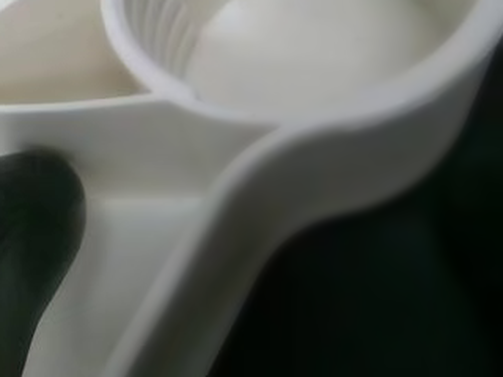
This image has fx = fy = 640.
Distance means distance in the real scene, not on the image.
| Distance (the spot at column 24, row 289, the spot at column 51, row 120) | 0.026 metres |
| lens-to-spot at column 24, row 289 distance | 0.077 metres |
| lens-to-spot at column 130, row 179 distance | 0.105 metres |
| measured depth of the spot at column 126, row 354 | 0.069 metres |
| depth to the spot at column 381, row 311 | 0.099 metres |
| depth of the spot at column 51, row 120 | 0.091 metres |
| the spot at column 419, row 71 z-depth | 0.082 metres |
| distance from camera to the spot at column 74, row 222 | 0.091 metres |
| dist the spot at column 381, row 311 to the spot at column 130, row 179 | 0.044 metres |
